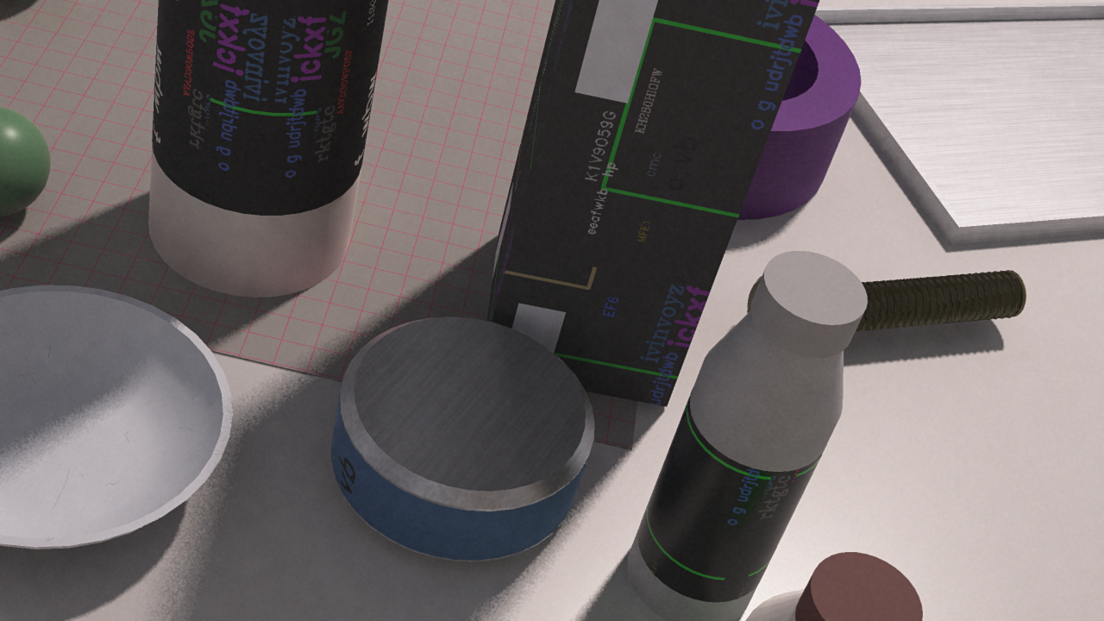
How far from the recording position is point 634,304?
555mm

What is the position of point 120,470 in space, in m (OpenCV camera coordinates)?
(-0.139, 0.051, 0.513)

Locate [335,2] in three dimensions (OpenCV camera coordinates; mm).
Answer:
(-69, -98, 506)

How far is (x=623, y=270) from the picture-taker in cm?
54.4

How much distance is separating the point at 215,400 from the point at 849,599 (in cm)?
22.1

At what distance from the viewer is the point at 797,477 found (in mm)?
472

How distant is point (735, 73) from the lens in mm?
488

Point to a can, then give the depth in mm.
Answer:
[461, 438], 510 mm

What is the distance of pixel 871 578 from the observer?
415 mm

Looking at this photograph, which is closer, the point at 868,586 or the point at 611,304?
the point at 868,586

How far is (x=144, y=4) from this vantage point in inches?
27.65

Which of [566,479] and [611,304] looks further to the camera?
[611,304]

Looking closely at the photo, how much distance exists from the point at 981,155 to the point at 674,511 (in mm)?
332

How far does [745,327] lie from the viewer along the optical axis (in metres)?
0.456

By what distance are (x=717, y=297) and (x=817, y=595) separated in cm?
24.7

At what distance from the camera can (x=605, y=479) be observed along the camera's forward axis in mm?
558

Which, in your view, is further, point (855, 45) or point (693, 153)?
point (855, 45)

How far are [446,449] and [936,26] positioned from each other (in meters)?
0.441
